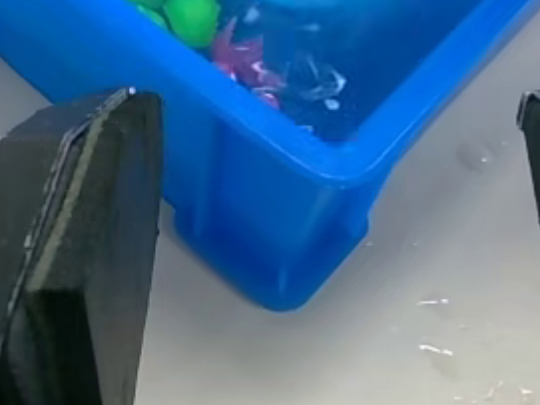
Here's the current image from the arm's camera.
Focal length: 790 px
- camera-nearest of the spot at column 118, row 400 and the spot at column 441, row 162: The spot at column 118, row 400.
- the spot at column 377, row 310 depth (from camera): 9.3 in.
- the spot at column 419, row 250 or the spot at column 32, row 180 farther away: The spot at column 419, row 250.
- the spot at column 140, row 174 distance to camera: 3.2 in.
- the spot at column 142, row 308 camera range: 3.2 in.
